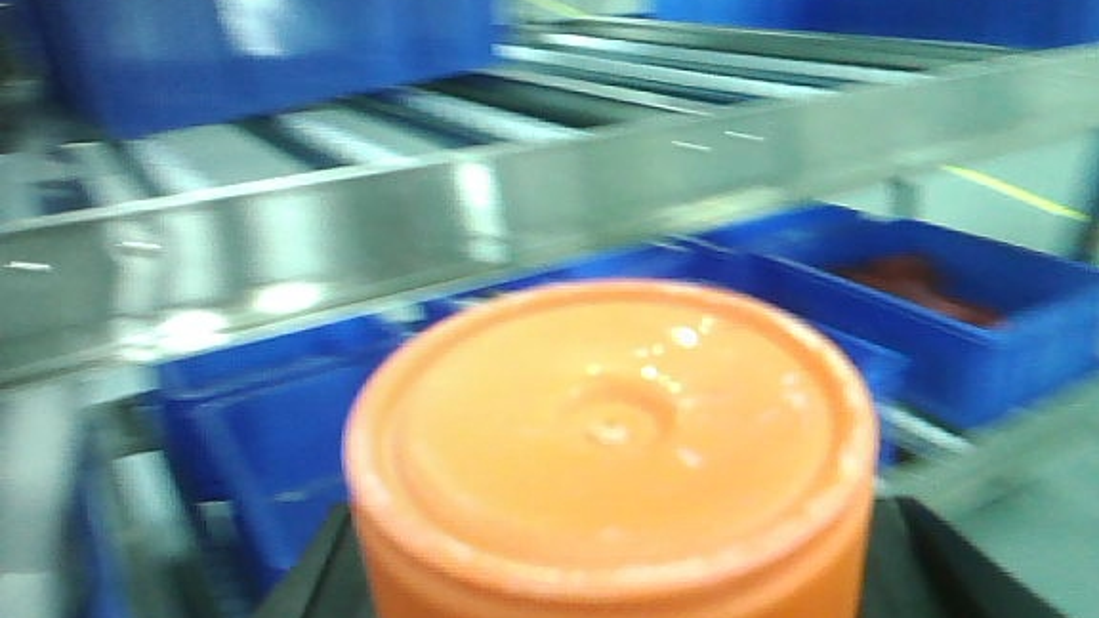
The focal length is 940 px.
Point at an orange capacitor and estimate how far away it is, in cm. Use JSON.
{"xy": [611, 531], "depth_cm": 7.2}
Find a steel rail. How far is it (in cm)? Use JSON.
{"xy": [384, 231], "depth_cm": 67.7}
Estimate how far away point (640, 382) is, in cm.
8.9
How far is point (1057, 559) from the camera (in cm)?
237.3
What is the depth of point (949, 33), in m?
1.229
